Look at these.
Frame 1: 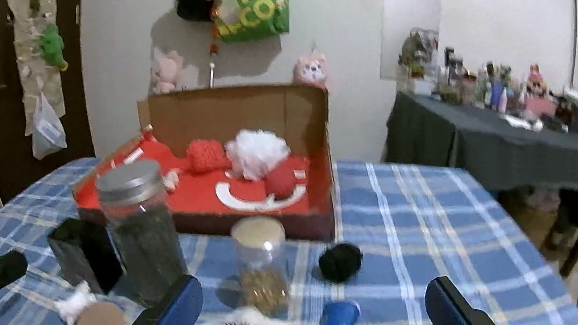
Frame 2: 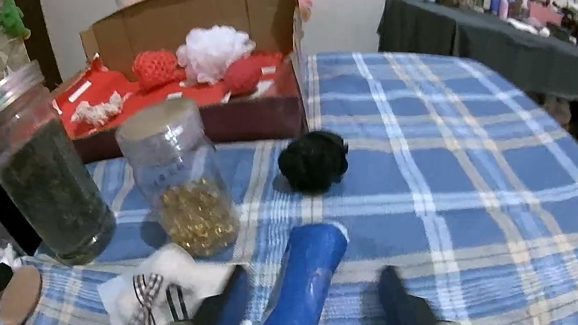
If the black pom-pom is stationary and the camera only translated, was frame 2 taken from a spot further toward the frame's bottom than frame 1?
Yes.
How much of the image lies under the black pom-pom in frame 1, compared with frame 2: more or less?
Less.
